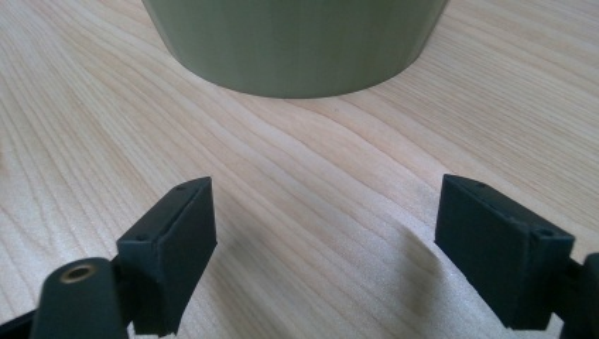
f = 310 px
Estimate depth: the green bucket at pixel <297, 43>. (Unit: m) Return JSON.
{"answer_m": 0.121}
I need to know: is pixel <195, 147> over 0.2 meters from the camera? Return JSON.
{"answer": false}
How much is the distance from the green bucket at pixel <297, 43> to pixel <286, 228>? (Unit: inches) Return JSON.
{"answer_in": 2.8}
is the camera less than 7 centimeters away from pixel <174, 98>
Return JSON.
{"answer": false}
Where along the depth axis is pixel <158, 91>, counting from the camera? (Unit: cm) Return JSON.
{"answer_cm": 15.0}
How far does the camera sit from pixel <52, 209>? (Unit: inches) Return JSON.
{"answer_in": 4.6}
